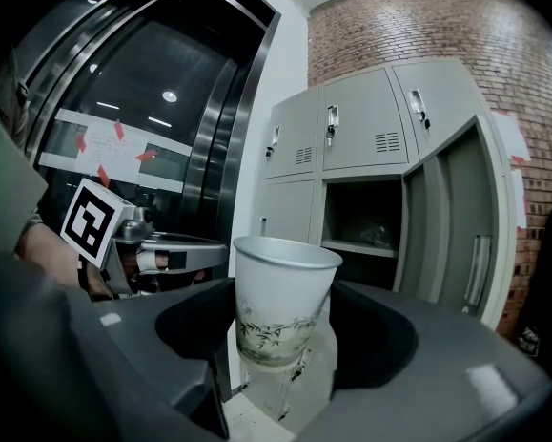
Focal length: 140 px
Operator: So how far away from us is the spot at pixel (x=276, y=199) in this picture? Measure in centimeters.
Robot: Around 59.1 centimeters
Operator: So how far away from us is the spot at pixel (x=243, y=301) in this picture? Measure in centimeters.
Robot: Around 7.6 centimeters
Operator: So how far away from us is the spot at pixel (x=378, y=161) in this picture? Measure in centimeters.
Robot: Around 33.8 centimeters
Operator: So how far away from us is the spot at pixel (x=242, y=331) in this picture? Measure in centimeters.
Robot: Around 7.9 centimeters
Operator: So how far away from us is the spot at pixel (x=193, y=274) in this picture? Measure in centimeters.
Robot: Around 17.5 centimeters
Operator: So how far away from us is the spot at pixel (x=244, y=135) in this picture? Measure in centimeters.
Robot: Around 59.6 centimeters
